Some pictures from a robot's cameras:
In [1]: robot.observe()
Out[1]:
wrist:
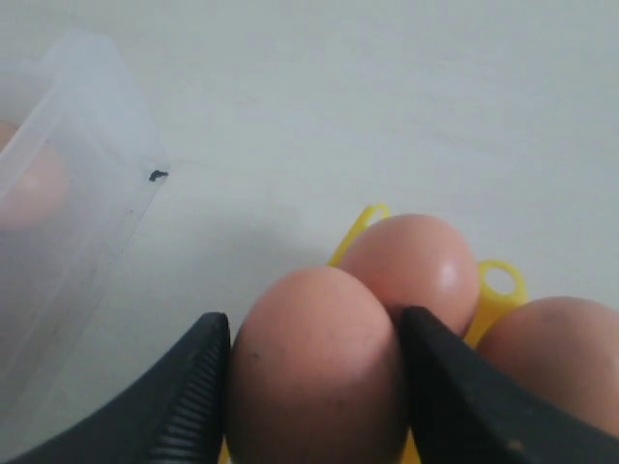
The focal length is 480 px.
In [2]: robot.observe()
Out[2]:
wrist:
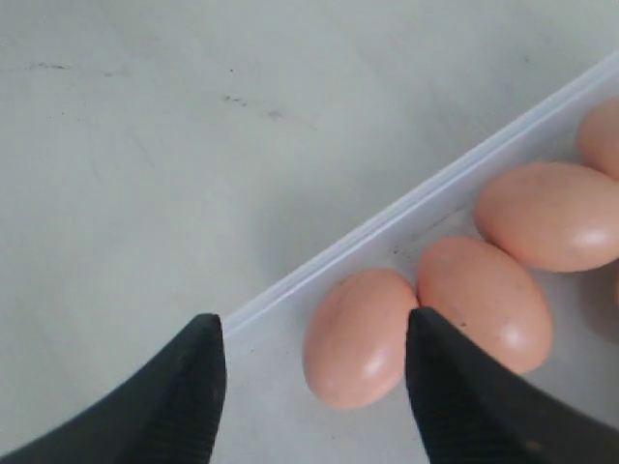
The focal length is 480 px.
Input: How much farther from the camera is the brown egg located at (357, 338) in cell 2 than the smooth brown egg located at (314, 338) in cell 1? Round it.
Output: 0.08 m
